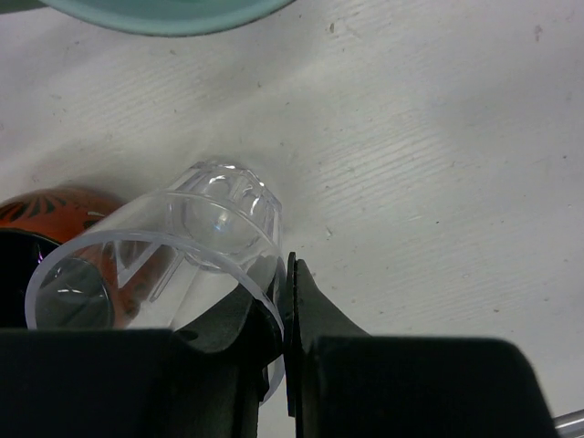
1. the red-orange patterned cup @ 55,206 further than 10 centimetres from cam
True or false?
true
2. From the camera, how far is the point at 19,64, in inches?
6.7 inches
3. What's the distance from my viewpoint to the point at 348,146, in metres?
0.188 metres
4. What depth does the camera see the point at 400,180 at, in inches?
7.7 inches
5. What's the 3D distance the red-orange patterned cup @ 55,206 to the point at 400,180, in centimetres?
16.9 centimetres
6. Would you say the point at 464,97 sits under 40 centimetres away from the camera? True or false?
true
